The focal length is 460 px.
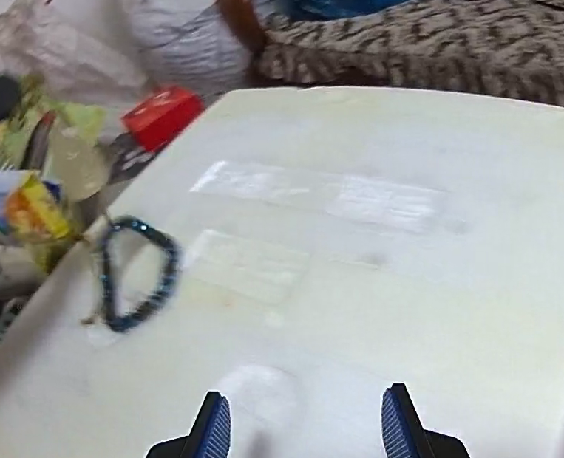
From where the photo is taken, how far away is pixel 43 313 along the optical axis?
242 mm

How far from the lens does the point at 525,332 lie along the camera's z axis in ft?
0.46

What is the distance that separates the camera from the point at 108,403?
0.18 metres

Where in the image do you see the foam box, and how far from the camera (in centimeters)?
(383, 261), 18.2 centimeters

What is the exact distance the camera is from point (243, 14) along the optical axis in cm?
96.5

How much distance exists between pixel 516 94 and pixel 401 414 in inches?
28.45

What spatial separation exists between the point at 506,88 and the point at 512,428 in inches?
27.45

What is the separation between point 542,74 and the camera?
611 millimetres

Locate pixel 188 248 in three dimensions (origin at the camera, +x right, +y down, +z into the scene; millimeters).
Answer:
(-48, 9, 232)

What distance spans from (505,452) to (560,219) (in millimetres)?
103

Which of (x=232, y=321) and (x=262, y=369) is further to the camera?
(x=232, y=321)

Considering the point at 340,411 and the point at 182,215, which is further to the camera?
the point at 182,215

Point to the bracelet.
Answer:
[138, 275]

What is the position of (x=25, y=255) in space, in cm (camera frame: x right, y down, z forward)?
(-25.1, 1.9, 39.5)

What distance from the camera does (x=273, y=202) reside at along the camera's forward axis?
235 millimetres

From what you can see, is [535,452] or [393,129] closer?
[535,452]

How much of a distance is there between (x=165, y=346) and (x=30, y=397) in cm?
8.7

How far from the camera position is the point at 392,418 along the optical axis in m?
0.10

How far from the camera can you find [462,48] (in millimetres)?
706
